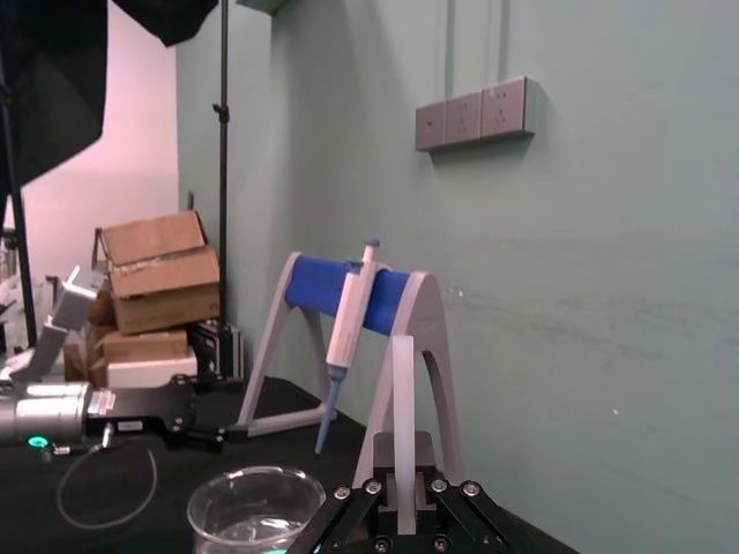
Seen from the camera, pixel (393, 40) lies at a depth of 1041mm.
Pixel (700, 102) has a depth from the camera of 579mm.
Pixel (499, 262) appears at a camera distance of 832mm.
